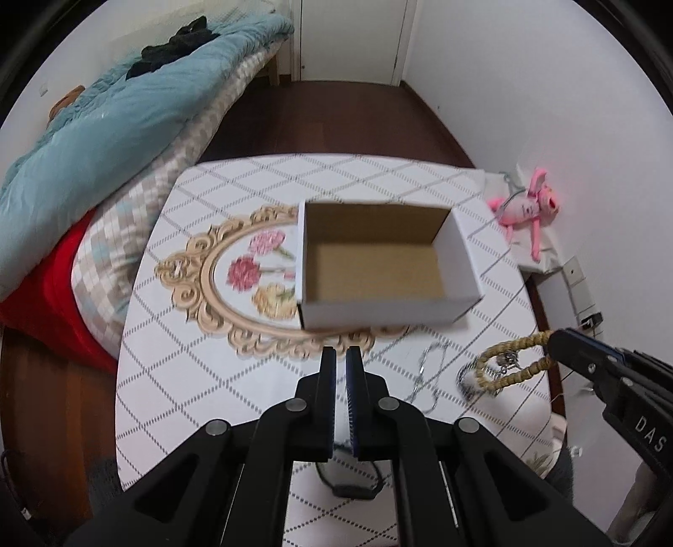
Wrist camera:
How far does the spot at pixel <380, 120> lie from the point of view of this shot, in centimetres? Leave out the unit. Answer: 134.3
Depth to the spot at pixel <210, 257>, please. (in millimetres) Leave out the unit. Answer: 304
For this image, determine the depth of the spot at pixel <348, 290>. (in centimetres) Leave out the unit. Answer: 29.5
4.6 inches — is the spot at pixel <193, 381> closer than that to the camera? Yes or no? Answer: no
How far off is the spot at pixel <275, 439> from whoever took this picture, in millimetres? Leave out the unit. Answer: 64
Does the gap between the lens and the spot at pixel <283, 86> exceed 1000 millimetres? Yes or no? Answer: yes
